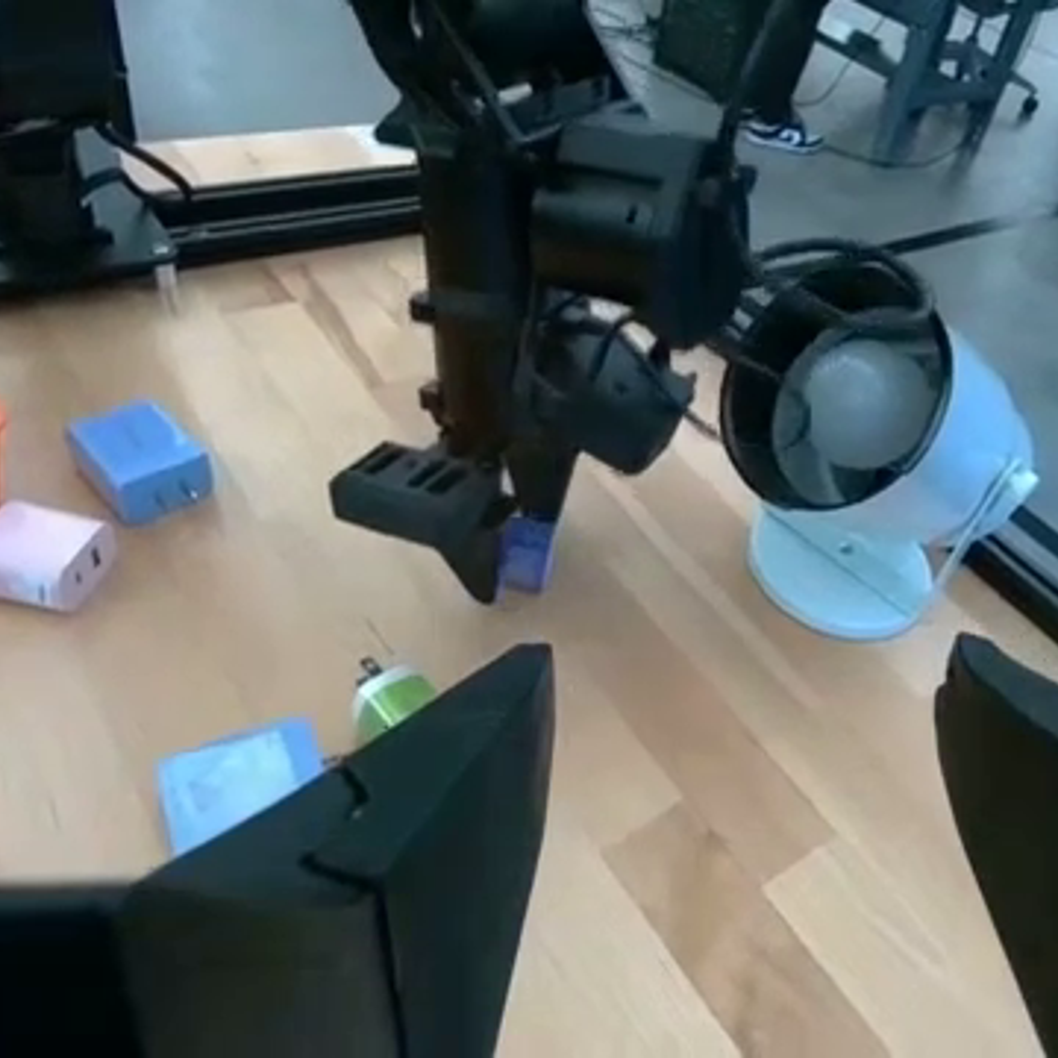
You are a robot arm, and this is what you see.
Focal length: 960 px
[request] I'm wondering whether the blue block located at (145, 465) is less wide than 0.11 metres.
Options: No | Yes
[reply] Yes
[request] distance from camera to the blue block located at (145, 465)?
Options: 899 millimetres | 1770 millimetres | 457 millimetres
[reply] 457 millimetres
